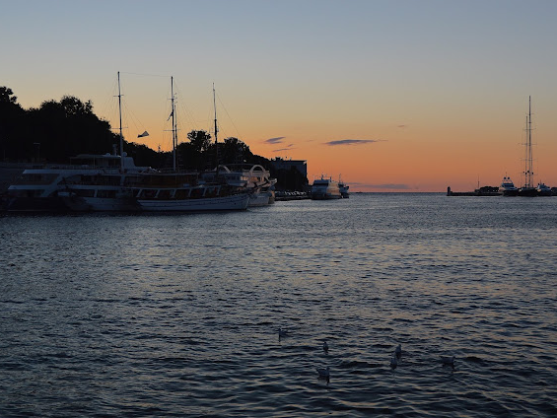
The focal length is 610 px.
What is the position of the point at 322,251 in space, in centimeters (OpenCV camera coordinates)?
(353, 341, 4812)

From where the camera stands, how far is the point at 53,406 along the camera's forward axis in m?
13.9

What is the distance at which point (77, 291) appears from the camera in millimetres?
28460

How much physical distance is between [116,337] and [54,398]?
17.4 ft

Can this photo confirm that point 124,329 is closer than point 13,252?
Yes

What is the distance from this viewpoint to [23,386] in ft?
49.7

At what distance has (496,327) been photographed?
20.8 metres

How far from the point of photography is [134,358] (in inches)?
686

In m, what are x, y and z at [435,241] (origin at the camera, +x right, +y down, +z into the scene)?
(15.21, 3.11, 58.65)

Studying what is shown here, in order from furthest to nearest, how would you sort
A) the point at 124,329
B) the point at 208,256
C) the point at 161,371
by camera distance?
the point at 208,256 → the point at 124,329 → the point at 161,371

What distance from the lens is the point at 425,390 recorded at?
1467 cm

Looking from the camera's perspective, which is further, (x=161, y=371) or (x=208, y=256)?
(x=208, y=256)

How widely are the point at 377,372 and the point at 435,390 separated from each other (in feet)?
5.97

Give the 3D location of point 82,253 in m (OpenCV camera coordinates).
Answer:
(-14.64, 3.35, 45.41)

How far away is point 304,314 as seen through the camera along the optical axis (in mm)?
23022

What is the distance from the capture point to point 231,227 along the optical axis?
251 ft

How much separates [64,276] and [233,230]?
127 feet

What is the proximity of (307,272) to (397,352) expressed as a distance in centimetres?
1866

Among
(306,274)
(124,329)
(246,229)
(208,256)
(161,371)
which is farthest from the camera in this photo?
(246,229)

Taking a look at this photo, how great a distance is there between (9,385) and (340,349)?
9.08 meters

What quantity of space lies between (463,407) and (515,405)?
1197 mm

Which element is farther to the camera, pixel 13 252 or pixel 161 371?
pixel 13 252

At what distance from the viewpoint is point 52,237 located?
195 feet
